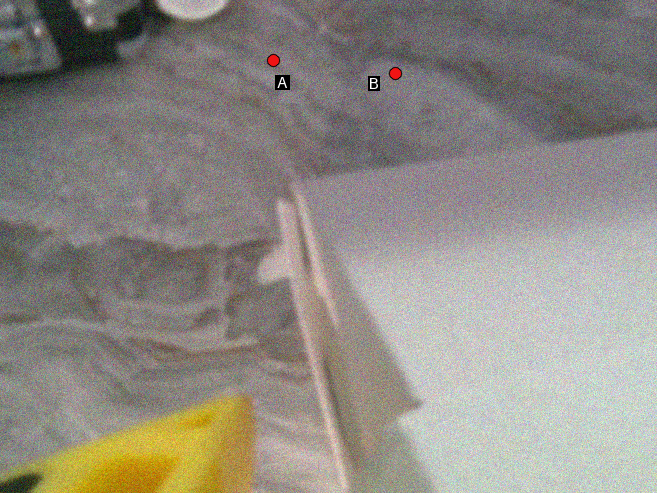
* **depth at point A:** 0.259 metres
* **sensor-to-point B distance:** 0.258 metres
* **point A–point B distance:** 0.063 metres
